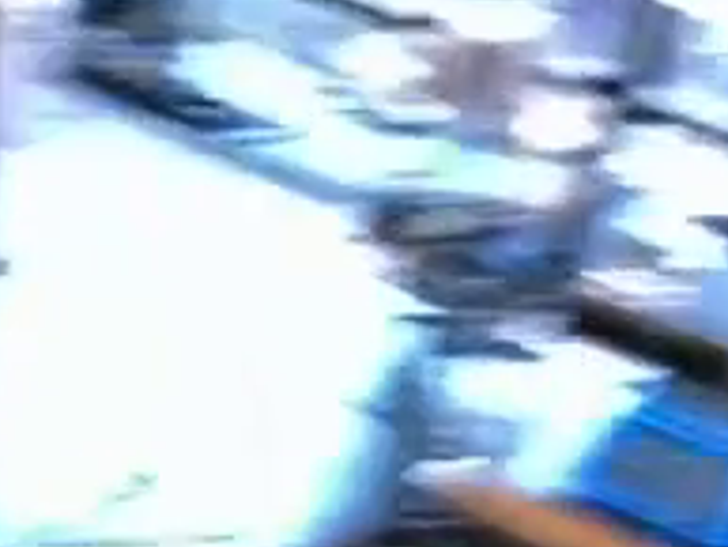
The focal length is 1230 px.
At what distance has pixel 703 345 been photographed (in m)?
1.174

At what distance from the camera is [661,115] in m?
3.391

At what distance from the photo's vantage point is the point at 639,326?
3.930 ft

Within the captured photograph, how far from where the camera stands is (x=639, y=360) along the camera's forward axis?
1204 millimetres
